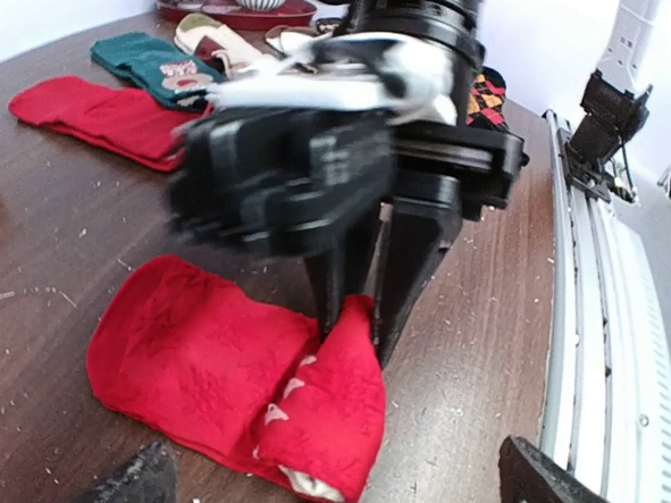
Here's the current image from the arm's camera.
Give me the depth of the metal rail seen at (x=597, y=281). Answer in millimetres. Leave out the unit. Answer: 282
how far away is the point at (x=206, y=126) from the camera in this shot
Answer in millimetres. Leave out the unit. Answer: 57
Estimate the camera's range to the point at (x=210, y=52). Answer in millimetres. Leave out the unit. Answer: 361
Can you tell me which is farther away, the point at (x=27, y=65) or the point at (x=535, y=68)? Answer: point at (x=535, y=68)
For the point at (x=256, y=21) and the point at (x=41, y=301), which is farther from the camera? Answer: point at (x=256, y=21)
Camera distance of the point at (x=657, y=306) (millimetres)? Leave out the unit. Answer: 279
